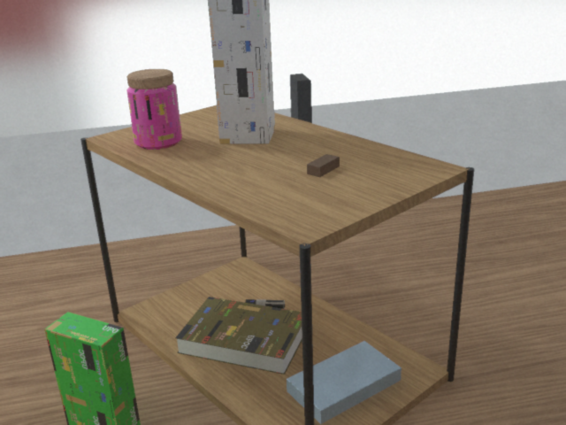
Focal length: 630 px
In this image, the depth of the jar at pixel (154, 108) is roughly 0.844 m.
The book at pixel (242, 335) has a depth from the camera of 0.947 m.
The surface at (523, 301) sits 1.075 m from the camera.
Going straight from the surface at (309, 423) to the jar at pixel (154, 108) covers 0.449 m.
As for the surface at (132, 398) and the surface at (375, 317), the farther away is the surface at (375, 317).
